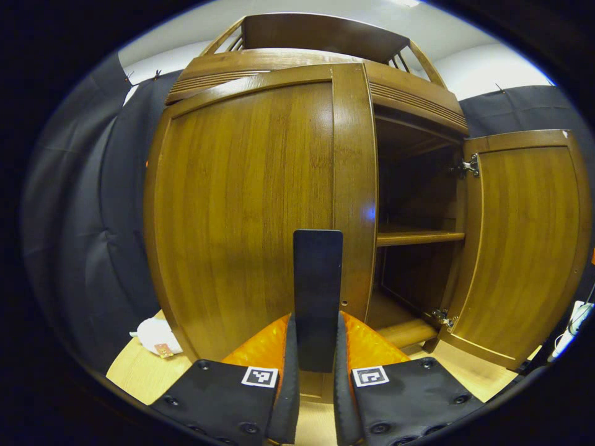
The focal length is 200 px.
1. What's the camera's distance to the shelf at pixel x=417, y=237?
10.4 inches
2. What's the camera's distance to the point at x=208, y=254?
7.3 inches
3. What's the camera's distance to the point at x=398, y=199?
20.8 inches
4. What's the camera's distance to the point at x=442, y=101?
9.2 inches
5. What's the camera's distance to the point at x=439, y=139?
10.8 inches
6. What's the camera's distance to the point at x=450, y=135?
9.9 inches
